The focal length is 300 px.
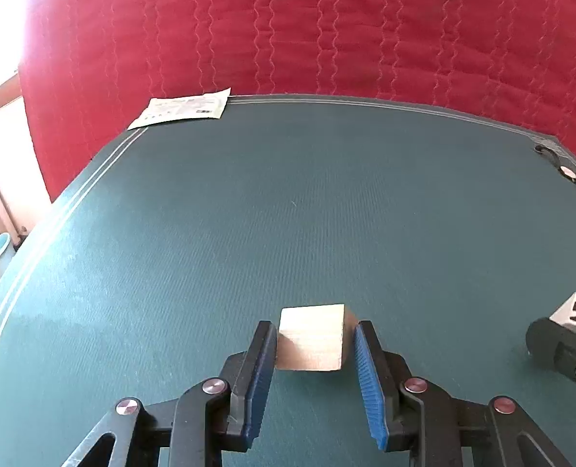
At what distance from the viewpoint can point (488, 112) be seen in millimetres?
419

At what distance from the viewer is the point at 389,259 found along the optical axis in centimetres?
18.6

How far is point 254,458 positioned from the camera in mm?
103

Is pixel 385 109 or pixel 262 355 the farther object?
pixel 385 109

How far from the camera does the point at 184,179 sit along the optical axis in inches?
10.52

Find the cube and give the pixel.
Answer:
(311,338)

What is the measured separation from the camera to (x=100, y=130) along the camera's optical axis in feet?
1.70

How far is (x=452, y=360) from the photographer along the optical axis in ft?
0.43

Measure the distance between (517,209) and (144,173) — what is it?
0.38 metres

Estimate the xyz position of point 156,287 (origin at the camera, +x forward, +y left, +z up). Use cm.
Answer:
(17.6, 8.4, -3.3)

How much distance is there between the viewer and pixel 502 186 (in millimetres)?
256

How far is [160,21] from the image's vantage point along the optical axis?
0.39m

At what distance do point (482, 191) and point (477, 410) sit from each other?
24.7 cm

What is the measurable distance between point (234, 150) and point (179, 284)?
0.18 meters

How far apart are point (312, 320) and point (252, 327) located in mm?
45

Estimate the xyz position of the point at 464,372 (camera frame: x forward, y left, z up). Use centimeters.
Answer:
(12.4, -9.1, -7.2)

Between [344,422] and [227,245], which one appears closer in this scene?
[344,422]

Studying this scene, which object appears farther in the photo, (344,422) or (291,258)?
(291,258)
